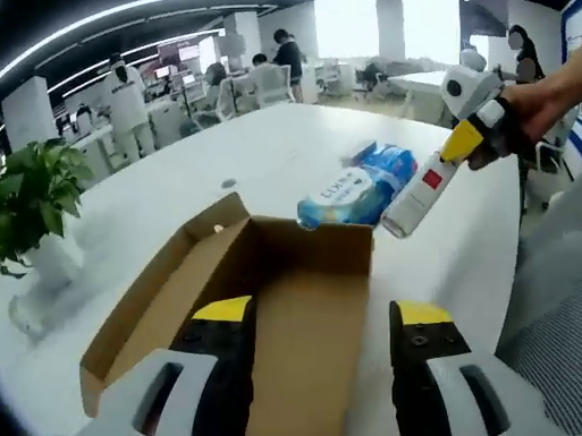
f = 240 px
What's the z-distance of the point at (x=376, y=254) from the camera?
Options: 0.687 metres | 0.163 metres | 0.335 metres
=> 0.335 metres
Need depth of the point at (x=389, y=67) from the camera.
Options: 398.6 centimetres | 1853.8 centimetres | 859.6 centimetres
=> 398.6 centimetres
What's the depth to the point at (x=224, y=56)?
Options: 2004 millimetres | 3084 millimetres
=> 3084 millimetres
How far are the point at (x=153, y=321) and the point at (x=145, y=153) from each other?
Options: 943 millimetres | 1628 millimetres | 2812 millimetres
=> 2812 millimetres
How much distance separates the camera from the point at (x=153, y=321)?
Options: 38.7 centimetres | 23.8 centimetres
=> 23.8 centimetres
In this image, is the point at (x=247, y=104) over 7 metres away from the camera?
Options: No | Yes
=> No
